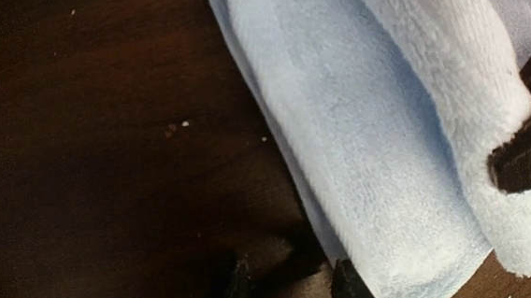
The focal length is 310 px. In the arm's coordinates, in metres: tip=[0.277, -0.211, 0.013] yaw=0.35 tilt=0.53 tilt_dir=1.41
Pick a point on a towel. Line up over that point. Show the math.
Towel: pixel (381, 74)
Spot straight below the gripper: (284, 267)
Offset right in the picture ~ 0.028 m
Offset up in the picture ~ 0.066 m
Picture right, in the arm's axes = (cos(yaw), sin(yaw)) = (cos(0.35), sin(0.35)) = (0.939, 0.343)
Picture up, in the arm's axes = (-sin(yaw), cos(yaw)) = (-0.343, 0.939)
Move = offset right * picture right + offset up * picture up = 0.028 * (0.939, 0.343) + 0.066 * (-0.343, 0.939) = (0.004, 0.072) m
Target = tip + move = (0.277, -0.211) + (0.004, 0.072) = (0.281, -0.139) m
Length of the move = sqrt(0.004**2 + 0.072**2) = 0.072 m
Lined up already (within 0.02 m)? 0.072 >= 0.02, so no
